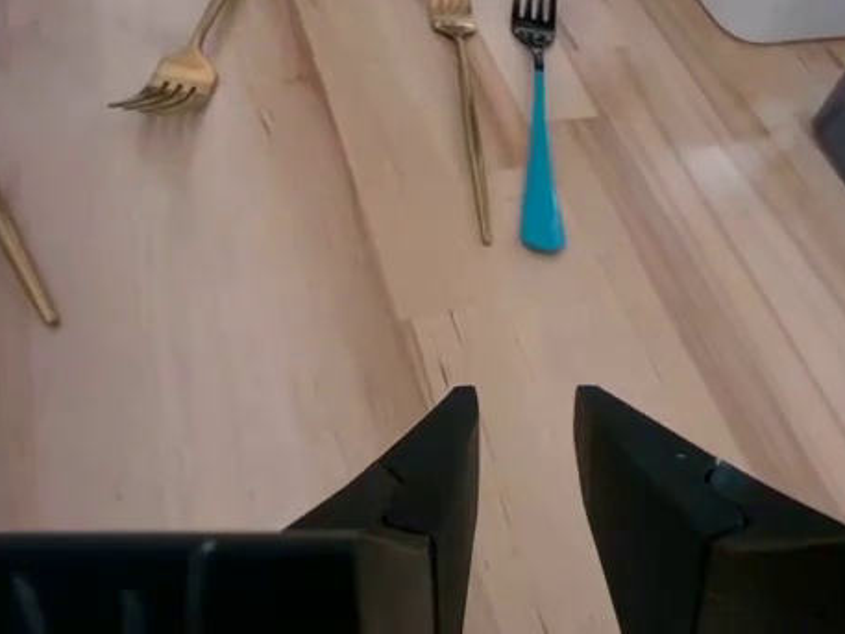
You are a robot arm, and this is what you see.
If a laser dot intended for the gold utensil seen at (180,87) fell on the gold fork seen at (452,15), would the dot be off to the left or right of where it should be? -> Right
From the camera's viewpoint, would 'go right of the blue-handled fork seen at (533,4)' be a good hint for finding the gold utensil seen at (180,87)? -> No
